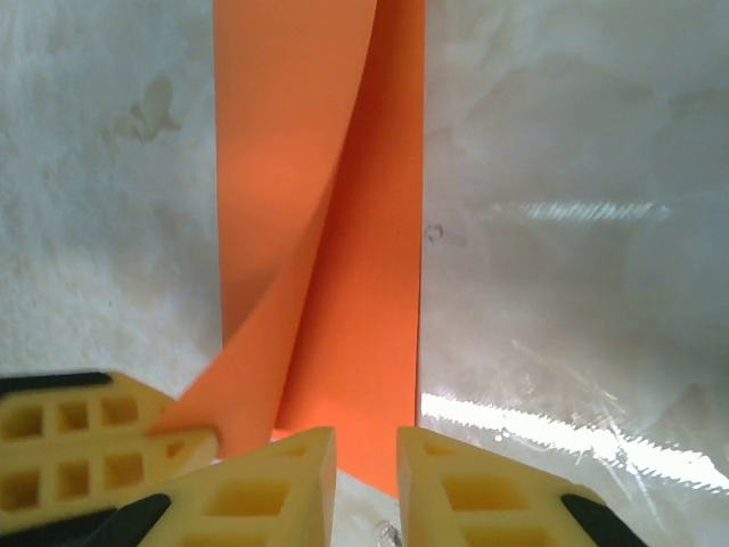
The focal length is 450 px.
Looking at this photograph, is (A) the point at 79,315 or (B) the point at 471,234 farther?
(A) the point at 79,315

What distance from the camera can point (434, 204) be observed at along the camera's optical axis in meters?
0.132

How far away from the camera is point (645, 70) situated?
0.317 ft

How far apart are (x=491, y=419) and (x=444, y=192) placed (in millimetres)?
68

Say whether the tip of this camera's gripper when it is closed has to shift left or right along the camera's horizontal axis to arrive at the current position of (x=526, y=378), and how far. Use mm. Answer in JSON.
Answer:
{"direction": "right", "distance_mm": 44}

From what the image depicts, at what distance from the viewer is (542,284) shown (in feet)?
0.383

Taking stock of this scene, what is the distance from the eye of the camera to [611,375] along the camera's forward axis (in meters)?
0.110

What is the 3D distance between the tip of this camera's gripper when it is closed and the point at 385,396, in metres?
0.061

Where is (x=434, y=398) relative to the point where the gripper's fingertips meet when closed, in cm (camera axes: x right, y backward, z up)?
(2.1, -4.9, -0.3)

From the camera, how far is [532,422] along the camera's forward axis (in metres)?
0.124

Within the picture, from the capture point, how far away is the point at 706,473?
0.101 m

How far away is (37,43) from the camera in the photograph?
27.5 centimetres

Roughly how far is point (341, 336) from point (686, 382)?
102 millimetres

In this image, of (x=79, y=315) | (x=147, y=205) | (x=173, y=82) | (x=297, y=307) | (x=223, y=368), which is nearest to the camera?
(x=223, y=368)

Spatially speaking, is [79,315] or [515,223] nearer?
[515,223]

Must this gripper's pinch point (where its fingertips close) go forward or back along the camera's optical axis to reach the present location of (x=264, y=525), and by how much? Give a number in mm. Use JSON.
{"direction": "back", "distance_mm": 36}

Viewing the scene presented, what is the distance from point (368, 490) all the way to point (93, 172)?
23.1 cm

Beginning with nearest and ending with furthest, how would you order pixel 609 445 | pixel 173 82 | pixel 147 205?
pixel 609 445
pixel 173 82
pixel 147 205

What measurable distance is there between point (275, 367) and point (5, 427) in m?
0.080

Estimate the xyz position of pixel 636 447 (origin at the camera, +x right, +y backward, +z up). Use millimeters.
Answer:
(67, -109, -42)

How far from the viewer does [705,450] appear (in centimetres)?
10.1

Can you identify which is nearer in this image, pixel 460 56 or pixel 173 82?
pixel 460 56

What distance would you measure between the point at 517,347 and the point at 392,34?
97 millimetres

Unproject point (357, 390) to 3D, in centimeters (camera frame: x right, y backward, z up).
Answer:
(-0.3, -16.1, -4.0)

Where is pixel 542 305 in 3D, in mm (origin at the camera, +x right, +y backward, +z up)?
(47, -118, -7)

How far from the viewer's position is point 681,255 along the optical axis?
0.098 meters

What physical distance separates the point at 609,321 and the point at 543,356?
1.9 cm
